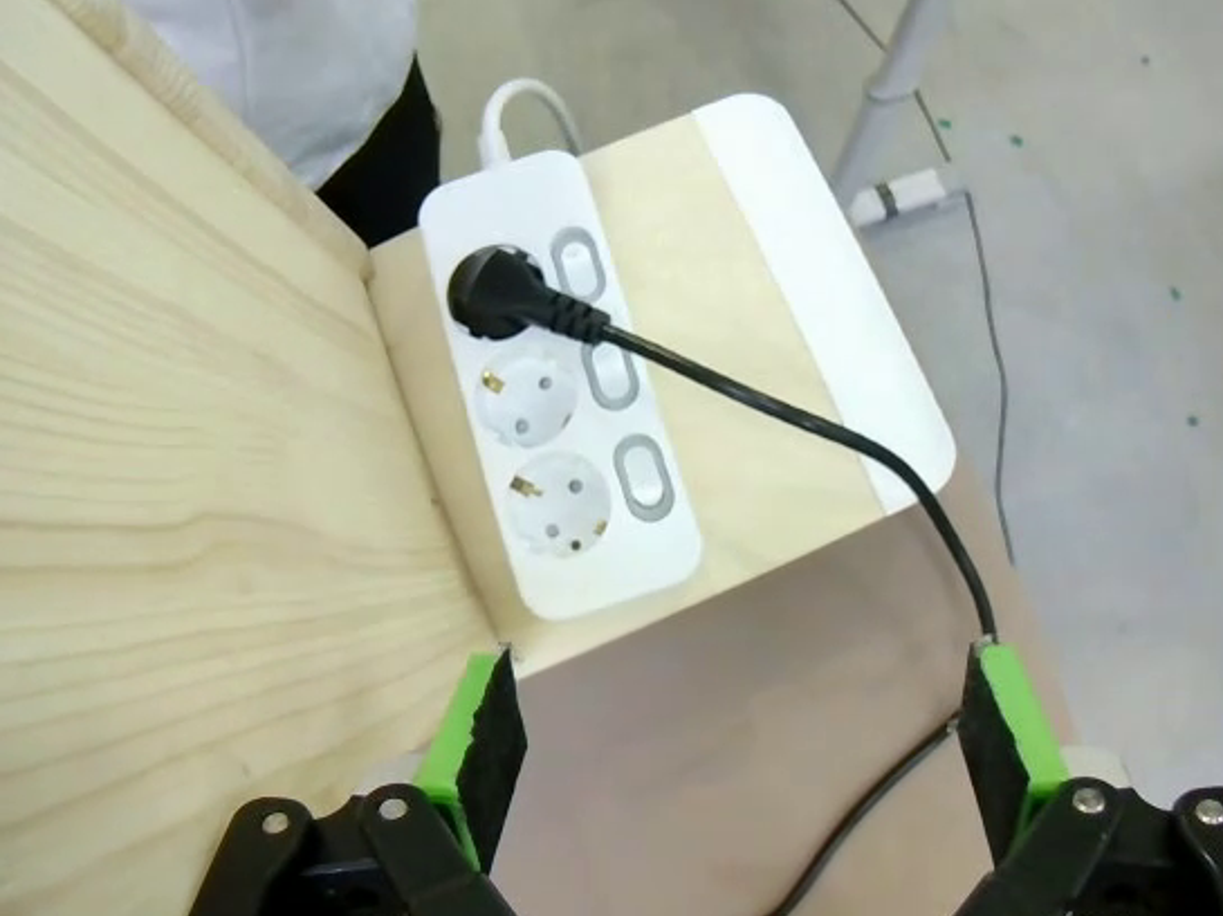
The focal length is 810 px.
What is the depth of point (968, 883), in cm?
36.1
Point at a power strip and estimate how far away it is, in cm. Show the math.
Pixel: (566, 385)
Endpoints: (466, 413), (638, 359)
Size in the image = √((638 − 466)² + (413 − 359)²) = 180 px
Real size ≈ 6.7 cm
Distance from the camera = focal length × real size ÷ size in the image = 810 × 6.7 ÷ 180 = 30.1 cm
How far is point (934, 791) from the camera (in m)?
0.37
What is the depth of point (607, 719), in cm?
36.4
